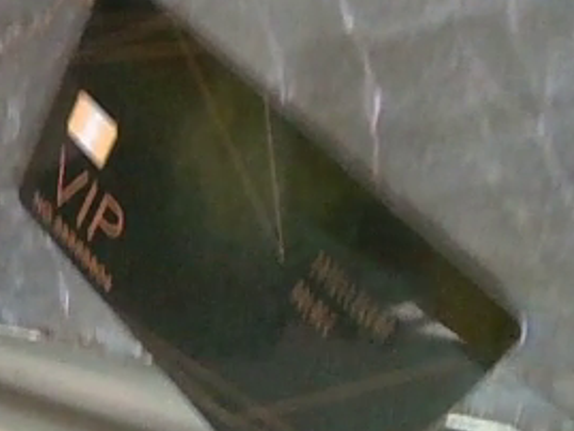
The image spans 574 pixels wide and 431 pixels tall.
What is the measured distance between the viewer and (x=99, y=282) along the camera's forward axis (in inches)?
6.02

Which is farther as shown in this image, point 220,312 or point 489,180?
point 220,312

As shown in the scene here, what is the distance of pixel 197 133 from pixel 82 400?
62mm

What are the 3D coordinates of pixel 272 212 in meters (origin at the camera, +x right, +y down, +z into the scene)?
(-0.003, -0.001, 0.128)

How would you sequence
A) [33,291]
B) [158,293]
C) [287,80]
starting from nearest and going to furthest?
[287,80], [158,293], [33,291]

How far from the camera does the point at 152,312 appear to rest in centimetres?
14.6

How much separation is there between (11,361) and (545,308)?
0.368 feet

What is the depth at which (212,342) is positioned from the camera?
14.0 centimetres

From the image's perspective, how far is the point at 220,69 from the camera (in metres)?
0.128

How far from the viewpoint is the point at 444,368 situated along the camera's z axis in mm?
117

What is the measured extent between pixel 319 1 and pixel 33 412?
10.6 cm

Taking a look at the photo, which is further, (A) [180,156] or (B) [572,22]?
(A) [180,156]

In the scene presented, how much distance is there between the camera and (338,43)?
116mm

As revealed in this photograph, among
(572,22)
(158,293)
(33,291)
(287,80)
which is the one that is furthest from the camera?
(33,291)

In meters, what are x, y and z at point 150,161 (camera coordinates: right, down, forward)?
(-0.023, -0.009, 0.139)

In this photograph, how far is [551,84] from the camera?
0.334ft

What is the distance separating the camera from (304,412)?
13.2cm

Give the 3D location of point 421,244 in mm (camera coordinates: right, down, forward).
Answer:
(17, 4, 115)

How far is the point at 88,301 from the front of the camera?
0.157m

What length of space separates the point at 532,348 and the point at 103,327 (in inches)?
3.12

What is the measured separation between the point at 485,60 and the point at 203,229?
0.173ft

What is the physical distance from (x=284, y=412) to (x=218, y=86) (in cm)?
5.2
